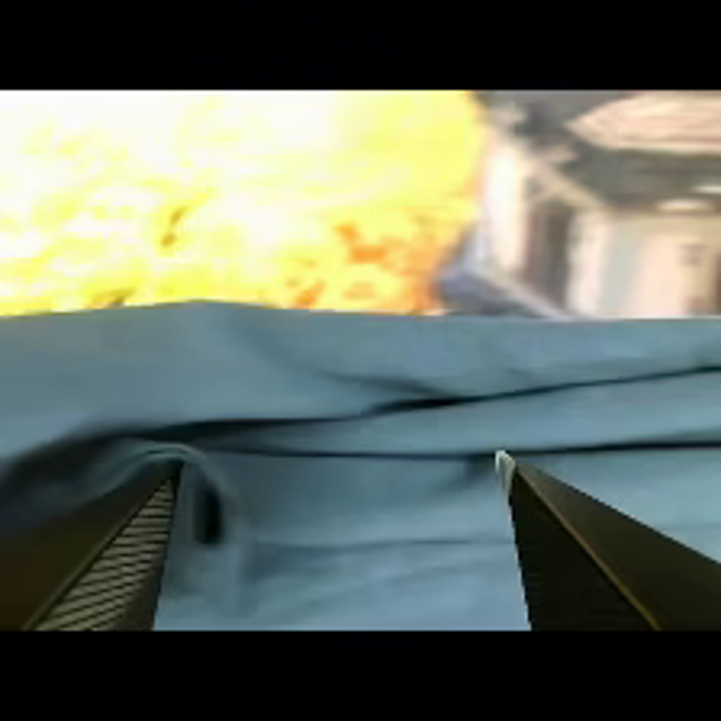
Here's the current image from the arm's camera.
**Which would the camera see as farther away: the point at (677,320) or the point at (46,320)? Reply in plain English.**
It's the point at (677,320).

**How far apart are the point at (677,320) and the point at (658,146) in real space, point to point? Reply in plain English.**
5.5 centimetres

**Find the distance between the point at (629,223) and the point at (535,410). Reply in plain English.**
It comes to 7.3 centimetres.

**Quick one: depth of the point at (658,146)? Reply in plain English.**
24.2 centimetres.

